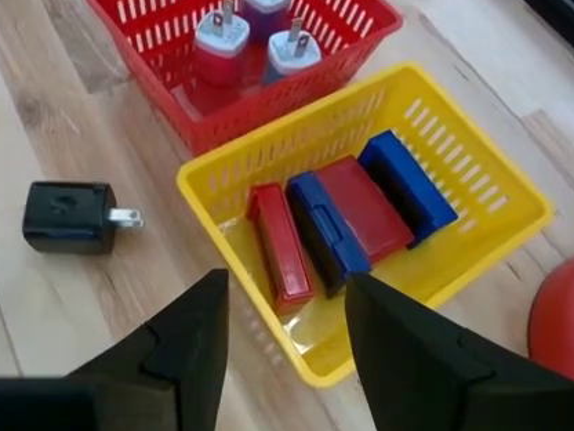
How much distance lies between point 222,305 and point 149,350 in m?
0.023

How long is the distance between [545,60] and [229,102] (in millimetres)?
254

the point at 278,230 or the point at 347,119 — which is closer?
the point at 278,230

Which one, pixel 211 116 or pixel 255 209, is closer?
pixel 211 116

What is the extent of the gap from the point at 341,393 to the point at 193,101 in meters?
0.193

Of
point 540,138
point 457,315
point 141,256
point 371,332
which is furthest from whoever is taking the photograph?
point 540,138

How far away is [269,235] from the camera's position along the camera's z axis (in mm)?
220

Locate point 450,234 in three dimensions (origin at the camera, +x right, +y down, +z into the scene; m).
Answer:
(0.096, 0.011, 0.275)

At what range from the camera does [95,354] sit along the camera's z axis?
8.37 inches

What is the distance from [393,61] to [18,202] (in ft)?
0.882

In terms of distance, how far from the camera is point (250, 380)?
0.222 m

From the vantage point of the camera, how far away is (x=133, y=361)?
2.41 inches

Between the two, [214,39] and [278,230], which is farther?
[214,39]

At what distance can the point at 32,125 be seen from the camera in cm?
25.8

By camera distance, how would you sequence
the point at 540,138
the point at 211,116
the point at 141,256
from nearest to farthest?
the point at 211,116 < the point at 141,256 < the point at 540,138

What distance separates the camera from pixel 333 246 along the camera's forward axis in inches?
8.80

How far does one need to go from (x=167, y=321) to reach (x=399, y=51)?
12.47 inches

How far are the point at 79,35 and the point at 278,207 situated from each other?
0.636ft

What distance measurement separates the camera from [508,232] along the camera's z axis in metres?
0.233

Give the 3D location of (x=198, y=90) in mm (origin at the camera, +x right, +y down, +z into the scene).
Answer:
(-59, -82, 289)

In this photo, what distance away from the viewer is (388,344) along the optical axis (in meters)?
0.083

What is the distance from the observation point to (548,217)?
0.732 ft

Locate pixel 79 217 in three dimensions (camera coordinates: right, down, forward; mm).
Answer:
(-100, 1, 207)
